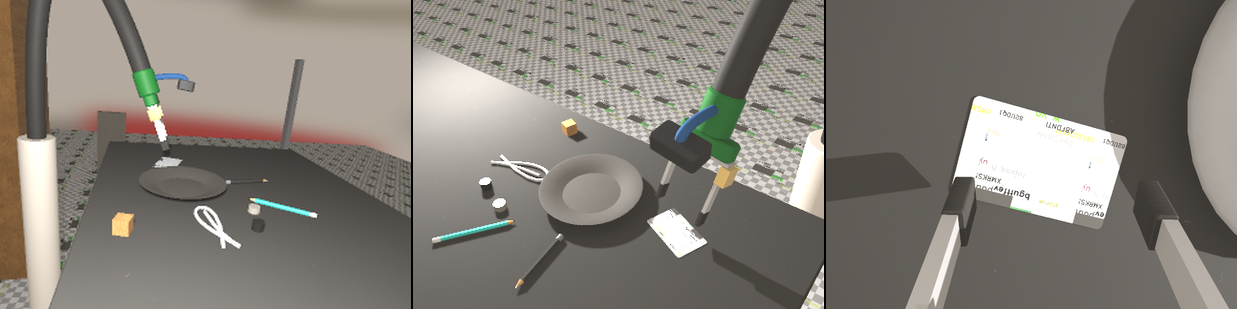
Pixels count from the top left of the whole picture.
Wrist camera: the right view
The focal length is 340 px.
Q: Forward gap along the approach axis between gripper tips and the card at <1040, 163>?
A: About 4.2 cm along the axis.
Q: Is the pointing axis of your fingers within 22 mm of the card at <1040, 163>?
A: yes
